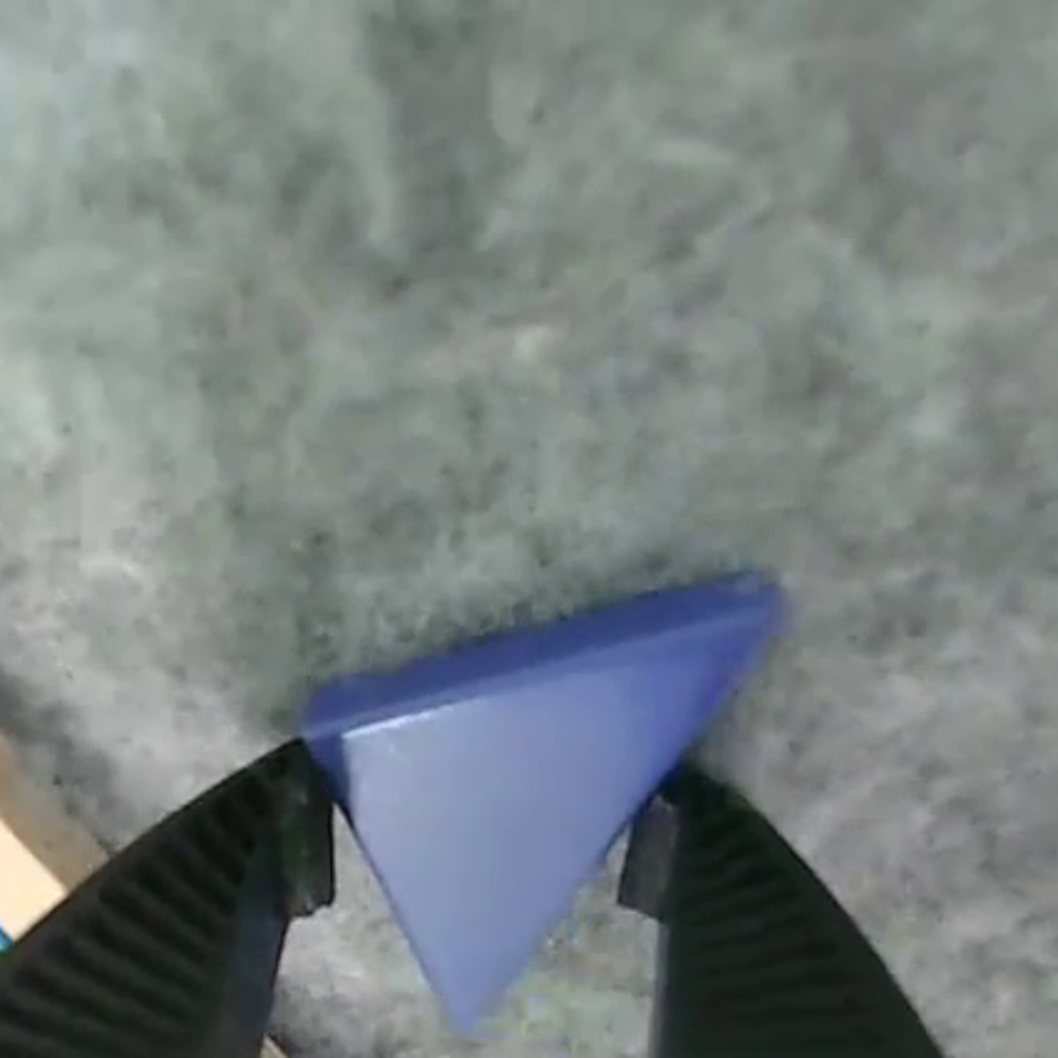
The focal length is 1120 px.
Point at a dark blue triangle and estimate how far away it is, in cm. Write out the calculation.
Position in the image: (520, 748)
Edges: (423, 659), (635, 819)
Apparent size = √((635 − 423)² + (819 − 659)²) = 266 px
Actual size ≈ 2.6 cm
Distance = focal length × actual size / apparent size = 1120 × 2.6 / 266 = 10.9 cm
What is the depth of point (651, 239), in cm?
9.1
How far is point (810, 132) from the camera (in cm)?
8.7
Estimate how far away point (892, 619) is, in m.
0.110
